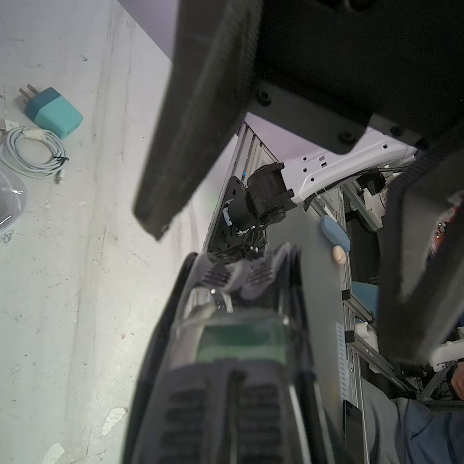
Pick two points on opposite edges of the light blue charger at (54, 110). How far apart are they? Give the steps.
True size ≈ 4.5 cm
Edge pixels: (40, 127), (65, 99)
Apparent size = sqrt((65 - 40)^2 + (127 - 99)^2) = 38 px
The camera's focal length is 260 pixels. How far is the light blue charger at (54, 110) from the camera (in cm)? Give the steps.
Distance = focal length * true size / apparent size = 260 * 4.5 / 38 = 30.8 cm
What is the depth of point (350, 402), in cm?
64.0
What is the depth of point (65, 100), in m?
0.33
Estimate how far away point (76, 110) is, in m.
0.34
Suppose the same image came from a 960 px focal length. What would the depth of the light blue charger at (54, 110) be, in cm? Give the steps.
Distance = focal length * true size / apparent size = 960 * 4.5 / 38 = 113.7 cm
